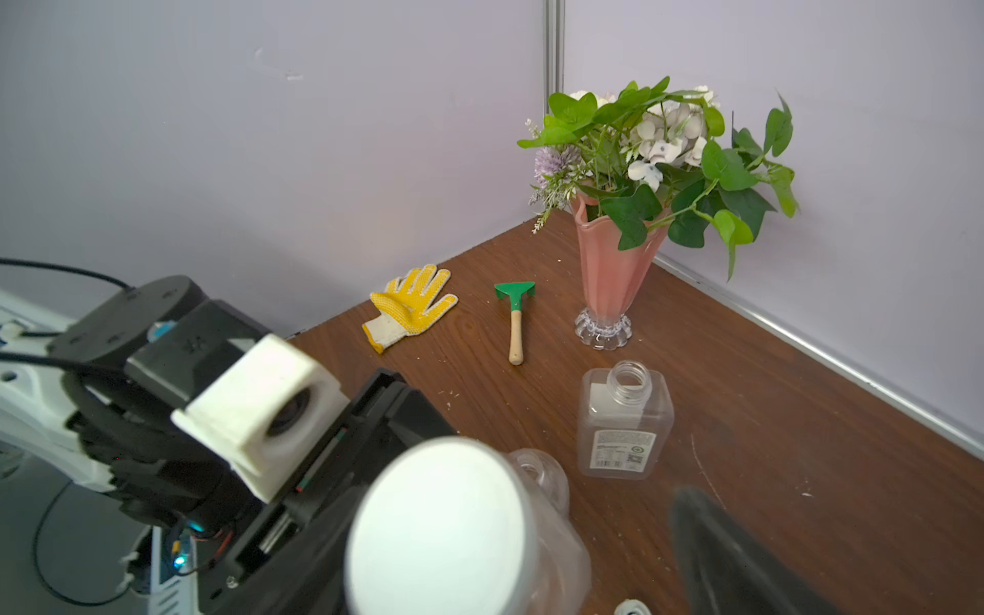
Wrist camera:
- open gripper how much for the square labelled bottle?
A) 4cm B) 6cm C) 9cm D) 3cm
- C)
- Along the viewing direction, how far away is the square labelled bottle?
A) 62cm B) 33cm C) 18cm
- B)
